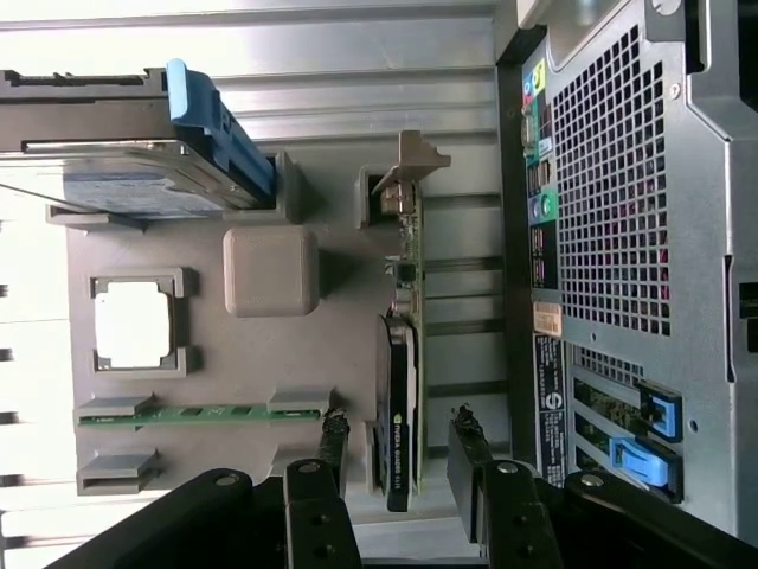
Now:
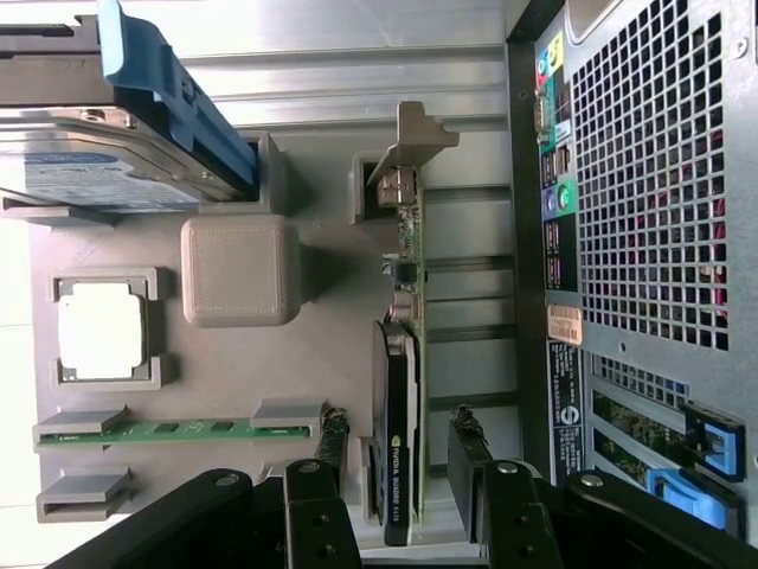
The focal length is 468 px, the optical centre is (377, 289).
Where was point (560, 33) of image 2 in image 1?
[543, 60]
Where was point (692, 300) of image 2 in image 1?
[644, 295]
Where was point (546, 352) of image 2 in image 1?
[532, 344]
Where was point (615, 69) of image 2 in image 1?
[586, 97]
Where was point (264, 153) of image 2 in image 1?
[281, 167]
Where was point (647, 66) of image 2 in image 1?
[610, 98]
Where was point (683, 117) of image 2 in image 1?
[637, 143]
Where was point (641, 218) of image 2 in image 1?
[607, 226]
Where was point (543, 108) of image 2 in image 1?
[528, 125]
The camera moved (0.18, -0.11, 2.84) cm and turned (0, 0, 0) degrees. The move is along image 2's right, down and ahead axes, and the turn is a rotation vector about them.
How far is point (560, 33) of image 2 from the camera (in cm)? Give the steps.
Match in image 1: (543, 60)
Lens distortion: small
Without the rotation = (543, 60) rotated by (0, 0, 0) degrees = (543, 60)
Parallax in y = 60 - 33 = 27 px
Pixels from centre = 60 - 289 = -229 px
Depth = (focal length · move down - pixels from centre · move ahead) / parallax = (468 · (-0.11) - (-229) · 2.84) / 27 = (-51.48 - (-650.36)) / 27 = 598.88 / 27 = 22.2 cm
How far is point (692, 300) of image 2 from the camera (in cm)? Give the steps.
Match in image 1: (644, 295)
Lens distortion: small
Without the rotation = (644, 295) rotated by (0, 0, 0) degrees = (644, 295)
Parallax in x = 644 - 692 = -48 px
Pixels from centre = 644 - 377 = 267 px
Depth = (focal length · move right - pixels from centre · move ahead) / parallax = (468 · 0.18 - 267 · 2.84) / (-48) = (84.24 - 758.28) / (-48) = -674.04 / (-48) = 14.0 cm
